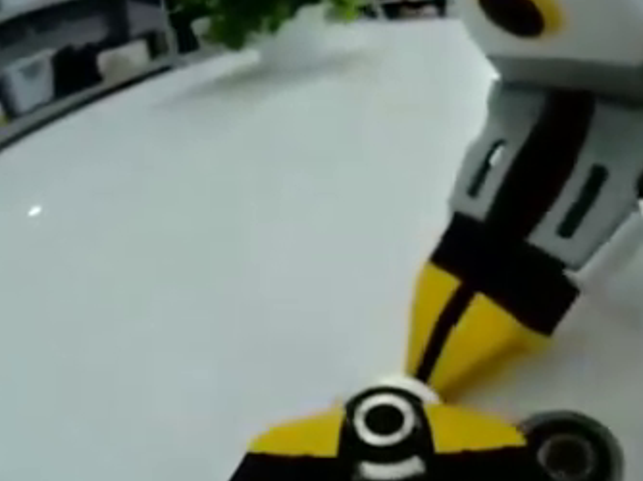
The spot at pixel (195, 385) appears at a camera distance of 17.0cm.
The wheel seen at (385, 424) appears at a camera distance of 12.2cm.
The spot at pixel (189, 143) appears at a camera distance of 46.2cm.
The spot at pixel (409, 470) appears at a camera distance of 10.7cm.
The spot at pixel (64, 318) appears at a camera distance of 22.1cm.
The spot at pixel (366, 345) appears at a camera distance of 17.7cm.
